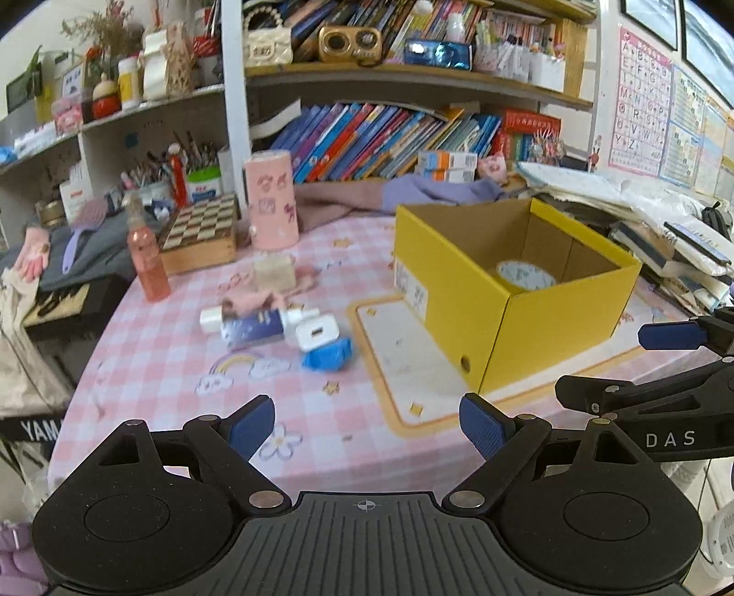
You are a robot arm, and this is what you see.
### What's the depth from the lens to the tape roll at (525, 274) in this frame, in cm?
45.7 cm

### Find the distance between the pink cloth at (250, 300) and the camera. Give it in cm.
39.7 cm

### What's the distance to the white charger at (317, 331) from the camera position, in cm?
33.5 cm

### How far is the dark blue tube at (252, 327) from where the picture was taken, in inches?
14.2 in

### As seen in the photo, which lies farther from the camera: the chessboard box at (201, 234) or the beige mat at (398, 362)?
The chessboard box

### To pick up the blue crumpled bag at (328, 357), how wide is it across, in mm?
29 mm

